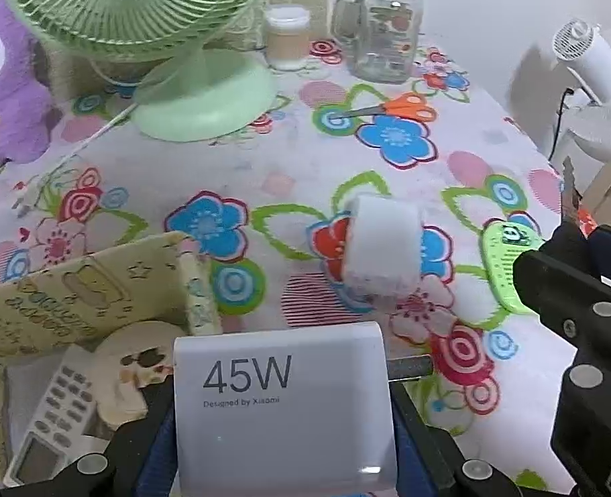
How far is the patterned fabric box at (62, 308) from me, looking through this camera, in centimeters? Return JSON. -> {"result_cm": 23.0}
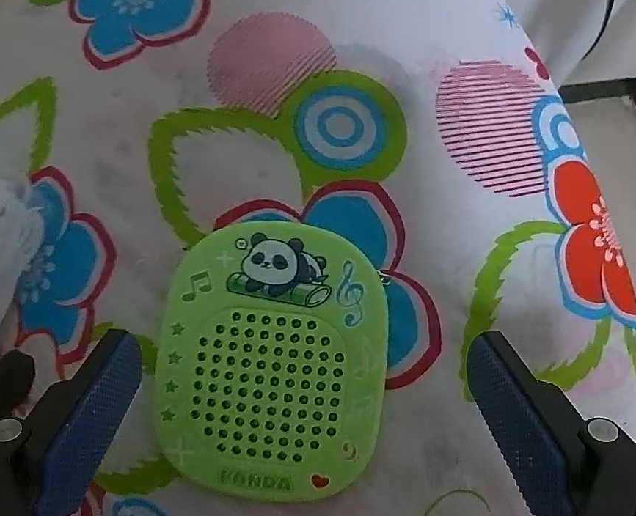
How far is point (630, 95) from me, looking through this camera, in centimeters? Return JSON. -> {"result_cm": 99.5}
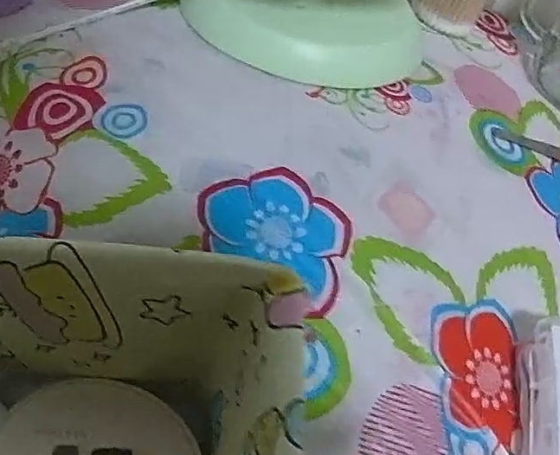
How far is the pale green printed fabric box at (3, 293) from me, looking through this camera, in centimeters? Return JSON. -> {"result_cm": 13.1}
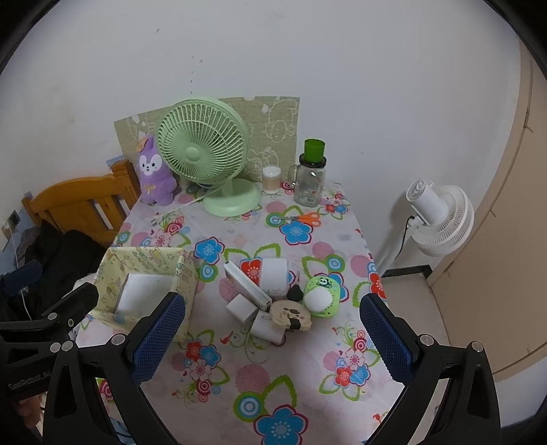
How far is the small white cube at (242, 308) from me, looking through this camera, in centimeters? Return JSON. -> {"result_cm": 36.5}
